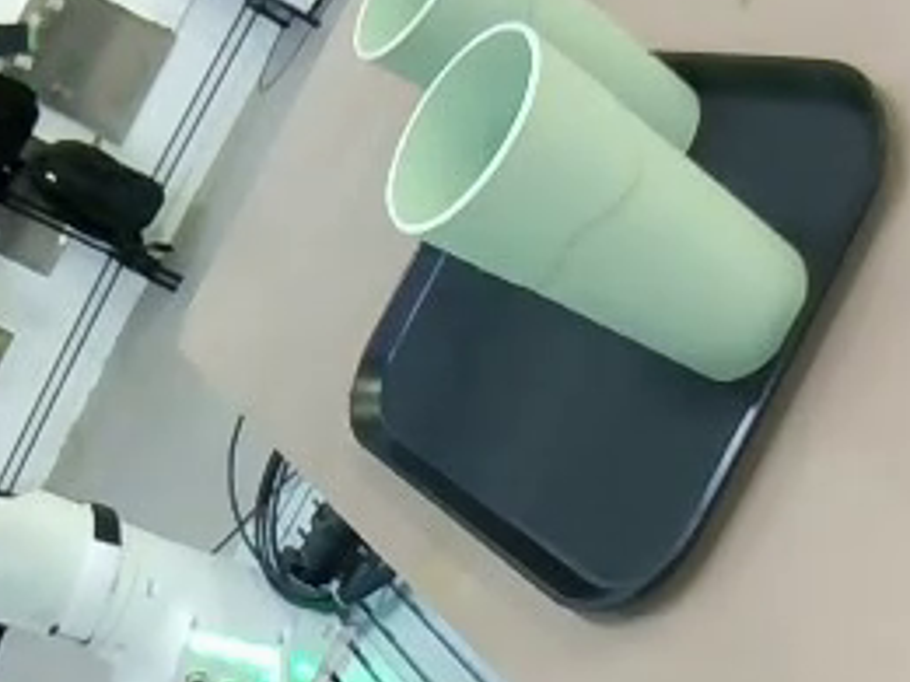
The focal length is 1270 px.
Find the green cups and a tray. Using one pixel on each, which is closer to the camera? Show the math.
Green cups: at (568, 197), depth ~ 42.8 cm
Tray: at (621, 396), depth ~ 57.5 cm
Depths: 42.8 < 57.5
Answer: green cups
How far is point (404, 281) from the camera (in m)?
0.782
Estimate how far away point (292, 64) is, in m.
4.125
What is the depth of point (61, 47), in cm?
410.8
